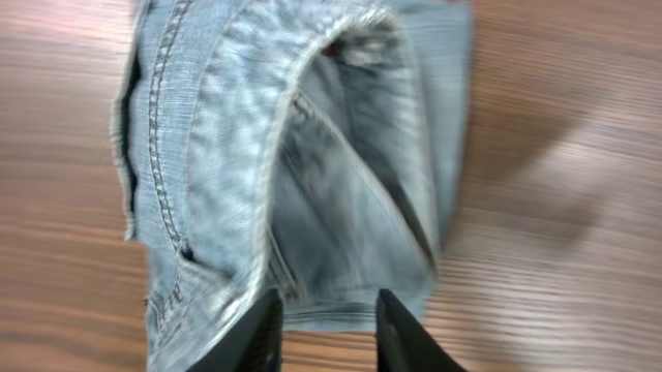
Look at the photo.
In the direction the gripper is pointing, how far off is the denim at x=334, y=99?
The denim at x=334, y=99: 6.9 in.
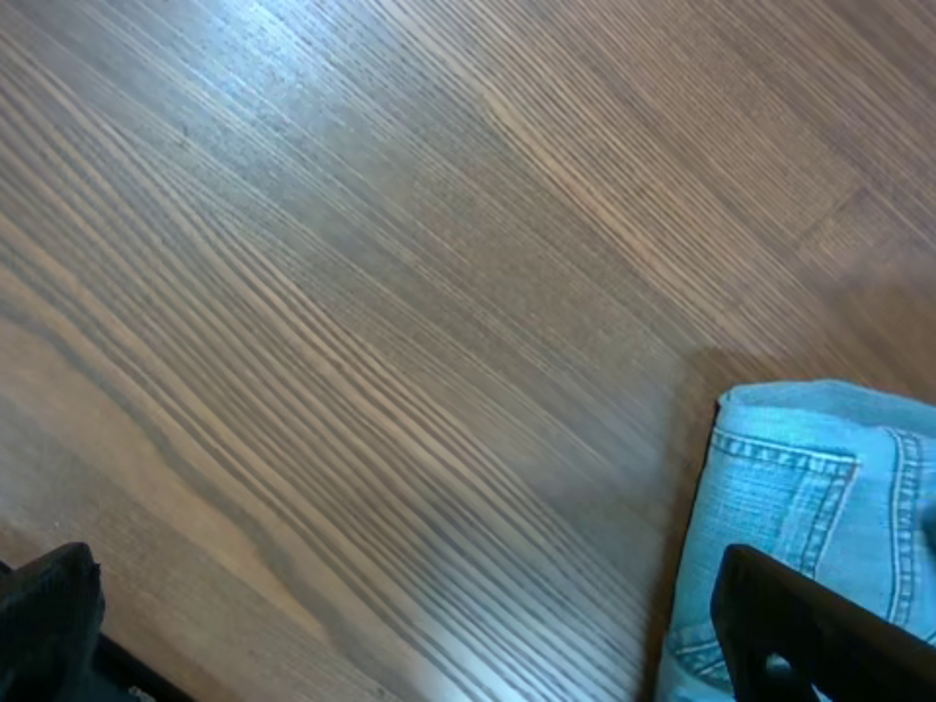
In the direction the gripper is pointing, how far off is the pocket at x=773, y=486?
The pocket at x=773, y=486: 6.6 in.
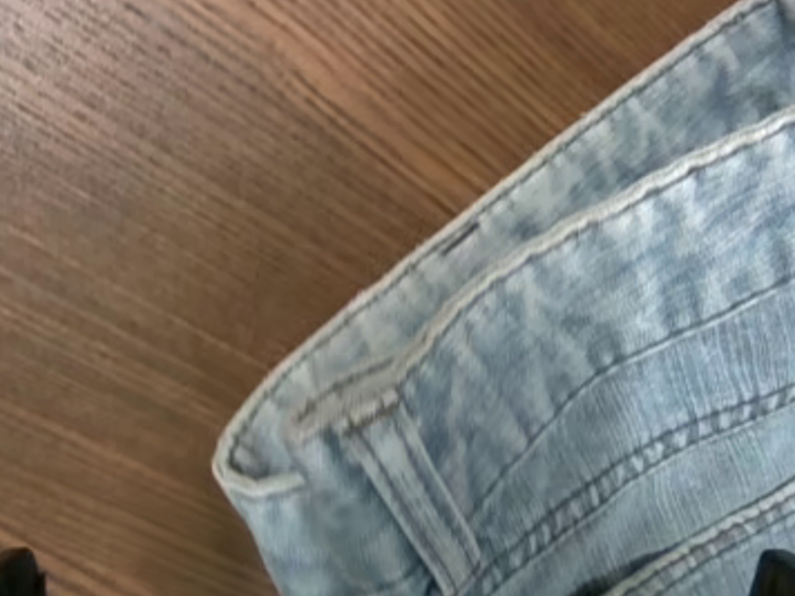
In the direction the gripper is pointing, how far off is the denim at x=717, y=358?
The denim at x=717, y=358: 3.8 in.
